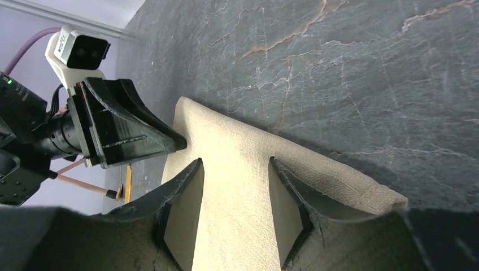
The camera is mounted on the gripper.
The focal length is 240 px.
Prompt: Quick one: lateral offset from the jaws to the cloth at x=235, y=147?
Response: 0.1 cm to the left.

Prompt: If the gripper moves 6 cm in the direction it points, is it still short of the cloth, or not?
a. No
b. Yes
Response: a

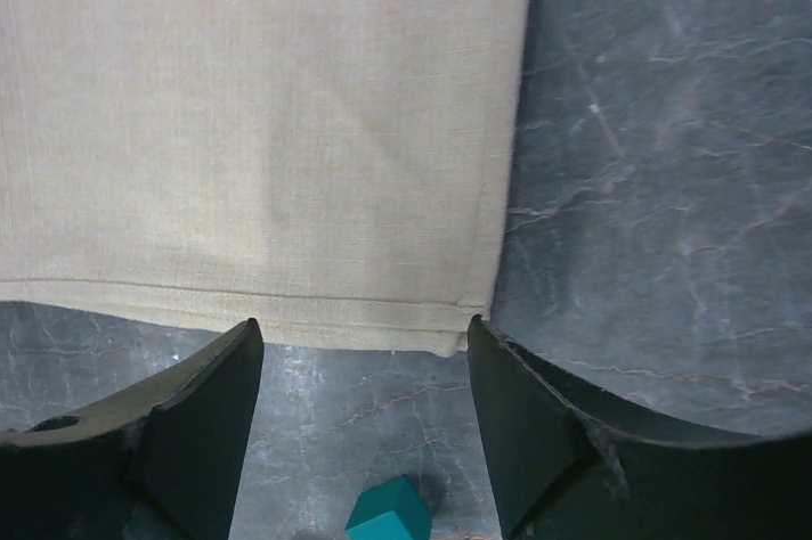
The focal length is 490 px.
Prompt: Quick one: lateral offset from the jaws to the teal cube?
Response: 1.0 cm to the right.

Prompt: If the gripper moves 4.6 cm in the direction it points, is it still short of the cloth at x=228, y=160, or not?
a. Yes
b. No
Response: a

